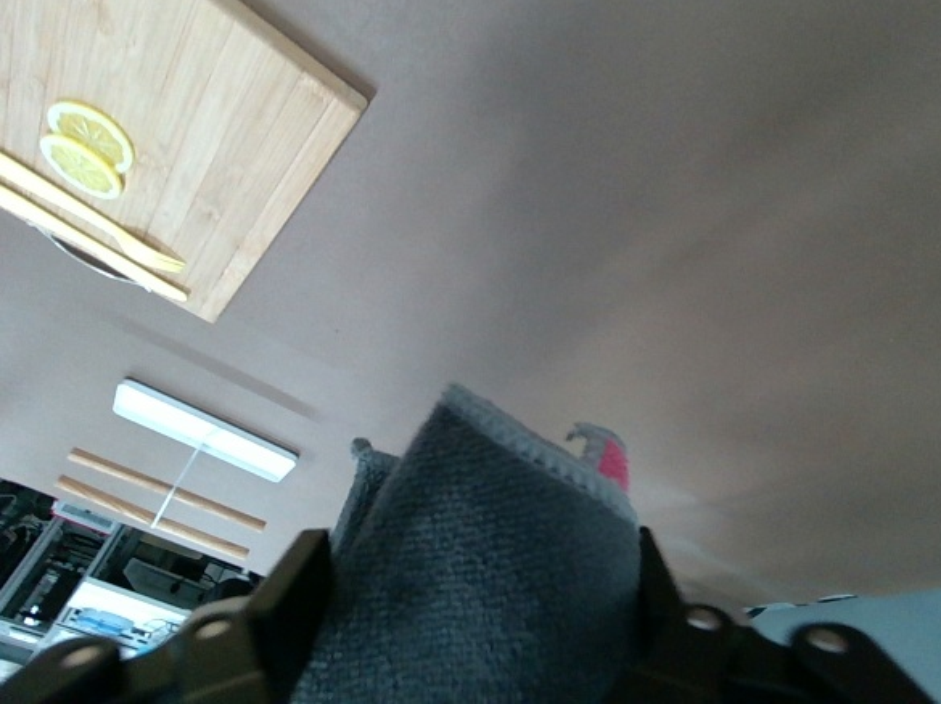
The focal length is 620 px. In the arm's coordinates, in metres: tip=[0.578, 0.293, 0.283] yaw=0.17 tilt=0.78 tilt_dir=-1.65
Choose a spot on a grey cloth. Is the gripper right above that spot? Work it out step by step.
Grey cloth: pixel (488, 550)
Where the gripper would land: (612, 46)
Gap right in the image ≈ 0.008 m (measured parallel to the ground, though from here the point appears left of the landing spot)
Gap up in the image ≈ 0.032 m (measured parallel to the ground, though from here the point appears below the landing spot)
Image right, in the arm's axes = (cos(yaw), sin(yaw)) = (cos(0.17), sin(0.17)) = (0.986, 0.169)
Image up, in the arm's axes = (-sin(yaw), cos(yaw)) = (-0.169, 0.986)
Move = gap right × image right + gap up × image up = 0.008 × (0.986, 0.169) + 0.032 × (-0.169, 0.986) = (0.002, 0.033) m
New position = tip + move = (0.578, 0.293) + (0.002, 0.033) = (0.580, 0.326) m
Distance to move = √(0.002² + 0.033²) = 0.033 m
Lined up (within 0.02 m)? 0.033 ≥ 0.02, so no
